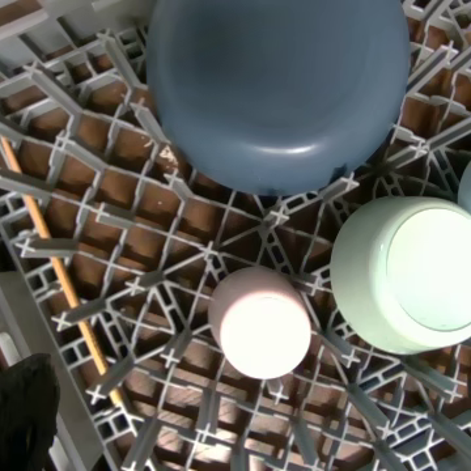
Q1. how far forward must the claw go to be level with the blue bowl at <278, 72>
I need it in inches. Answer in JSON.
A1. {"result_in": 8.9}

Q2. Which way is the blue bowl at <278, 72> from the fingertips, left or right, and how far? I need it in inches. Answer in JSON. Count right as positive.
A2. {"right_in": 0.5}

